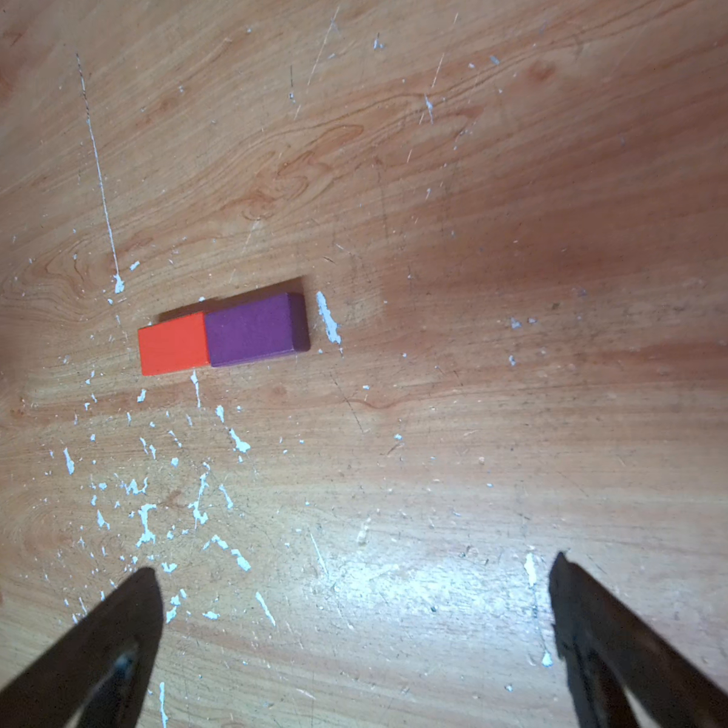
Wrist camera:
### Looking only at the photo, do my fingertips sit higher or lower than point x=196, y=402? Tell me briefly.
The fingertips are lower in the photo.

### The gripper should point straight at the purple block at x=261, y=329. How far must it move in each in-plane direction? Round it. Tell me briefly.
Adjust 5 centimeters to the left and 0 centimeters up.

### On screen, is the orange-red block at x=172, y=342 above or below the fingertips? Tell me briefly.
The orange-red block at x=172, y=342 appears above the fingertips in the image.

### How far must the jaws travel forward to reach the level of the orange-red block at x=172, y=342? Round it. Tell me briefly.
About 16 centimeters, forward only.

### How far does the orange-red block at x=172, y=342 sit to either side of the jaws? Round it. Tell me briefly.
11 centimeters to the left, approximately.

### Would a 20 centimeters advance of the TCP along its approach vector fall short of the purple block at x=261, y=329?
No.

